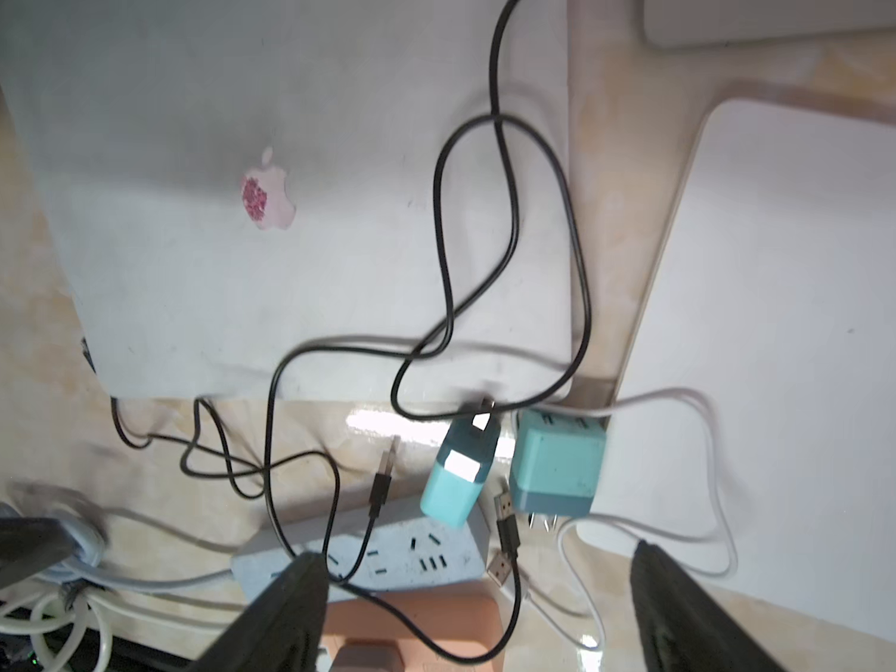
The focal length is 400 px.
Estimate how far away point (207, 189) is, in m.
0.21
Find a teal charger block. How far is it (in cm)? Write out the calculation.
Position in the image: (560, 445)
Edge pixels: (549, 514), (564, 416)
Size in pixels = sqrt((564 - 549)^2 + (514 - 416)^2) = 99 px
Actual size: about 4.8 cm
Depth = focal length * actual size / size in pixels = 400 * 4.8 / 99 = 19.4 cm
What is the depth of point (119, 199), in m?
0.22
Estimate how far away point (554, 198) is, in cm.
18.4
